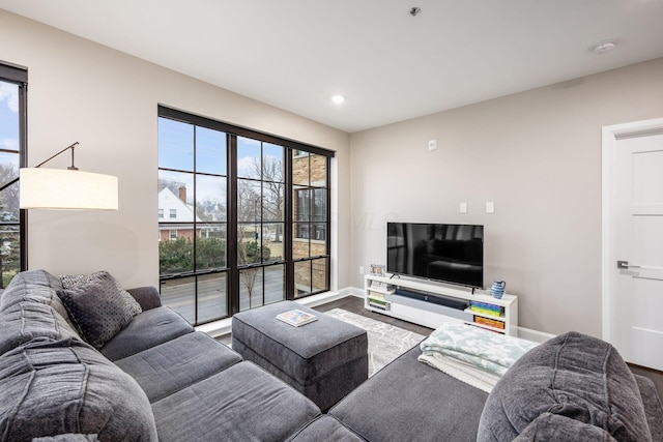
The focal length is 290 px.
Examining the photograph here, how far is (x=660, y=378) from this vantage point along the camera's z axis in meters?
2.38

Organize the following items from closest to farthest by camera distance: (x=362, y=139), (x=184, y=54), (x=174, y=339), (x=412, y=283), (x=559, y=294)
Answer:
(x=174, y=339) → (x=184, y=54) → (x=559, y=294) → (x=412, y=283) → (x=362, y=139)

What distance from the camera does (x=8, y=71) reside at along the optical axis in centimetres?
203

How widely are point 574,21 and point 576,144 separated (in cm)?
123

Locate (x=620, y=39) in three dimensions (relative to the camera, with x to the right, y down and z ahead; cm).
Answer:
(215, -135, 218)

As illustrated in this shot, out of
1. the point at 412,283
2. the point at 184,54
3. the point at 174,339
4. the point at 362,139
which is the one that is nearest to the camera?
the point at 174,339

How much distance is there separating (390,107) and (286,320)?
2727 millimetres

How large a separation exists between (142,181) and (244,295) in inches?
64.3

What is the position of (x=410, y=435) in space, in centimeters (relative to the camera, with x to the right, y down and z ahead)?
(30, 81, 111)

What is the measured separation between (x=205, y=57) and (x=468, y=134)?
288 centimetres

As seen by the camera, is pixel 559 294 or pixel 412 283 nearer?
pixel 559 294

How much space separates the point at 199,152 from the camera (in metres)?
3.06

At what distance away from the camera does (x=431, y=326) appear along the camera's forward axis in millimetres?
3324

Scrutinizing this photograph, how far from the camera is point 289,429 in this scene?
1.14 meters

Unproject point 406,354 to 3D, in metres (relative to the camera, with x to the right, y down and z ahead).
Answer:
(0.45, 0.79, 1.74)

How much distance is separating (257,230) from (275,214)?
0.33 metres

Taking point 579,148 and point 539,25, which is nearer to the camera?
point 539,25

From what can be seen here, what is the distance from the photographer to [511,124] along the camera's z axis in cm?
316

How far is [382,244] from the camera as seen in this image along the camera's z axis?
4293mm

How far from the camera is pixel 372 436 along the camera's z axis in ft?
3.67

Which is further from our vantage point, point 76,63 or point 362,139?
point 362,139

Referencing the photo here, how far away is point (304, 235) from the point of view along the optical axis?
419 cm

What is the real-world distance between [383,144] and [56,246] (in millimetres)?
3738
